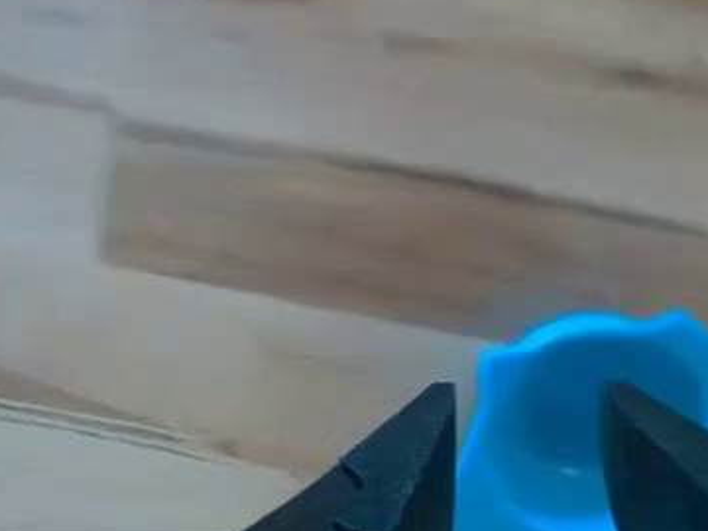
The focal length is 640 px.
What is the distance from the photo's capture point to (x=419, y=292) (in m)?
0.181

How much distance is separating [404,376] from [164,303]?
0.232 feet

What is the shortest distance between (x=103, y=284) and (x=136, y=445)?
48 millimetres

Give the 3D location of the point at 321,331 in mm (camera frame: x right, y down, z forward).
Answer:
(-9, 19, 187)

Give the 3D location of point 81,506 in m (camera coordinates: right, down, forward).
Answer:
(-0.080, 0.073, 0.204)

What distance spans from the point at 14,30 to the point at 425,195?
4.52 inches

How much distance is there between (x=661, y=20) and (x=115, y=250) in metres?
0.162

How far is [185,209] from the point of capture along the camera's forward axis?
0.615ft

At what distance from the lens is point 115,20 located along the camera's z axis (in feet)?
0.600

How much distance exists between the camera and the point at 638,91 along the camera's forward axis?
16.5cm

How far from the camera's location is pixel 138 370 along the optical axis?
196mm

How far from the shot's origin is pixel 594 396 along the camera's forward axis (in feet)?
0.479

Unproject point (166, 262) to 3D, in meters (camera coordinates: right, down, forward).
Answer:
(-0.051, 0.000, 0.190)

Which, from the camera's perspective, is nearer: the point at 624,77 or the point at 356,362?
the point at 624,77

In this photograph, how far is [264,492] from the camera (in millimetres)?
196

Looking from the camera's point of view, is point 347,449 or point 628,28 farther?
point 347,449

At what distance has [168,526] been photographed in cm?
20.2

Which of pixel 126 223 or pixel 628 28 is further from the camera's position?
pixel 126 223

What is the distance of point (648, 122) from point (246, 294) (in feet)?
0.400

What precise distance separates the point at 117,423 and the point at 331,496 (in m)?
0.150

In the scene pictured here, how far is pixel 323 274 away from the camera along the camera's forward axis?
184mm
